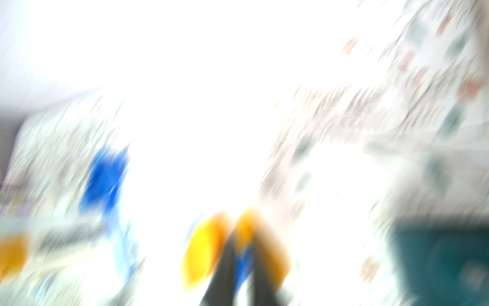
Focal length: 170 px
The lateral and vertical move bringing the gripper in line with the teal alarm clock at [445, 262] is 12.1cm right and 1.5cm down.
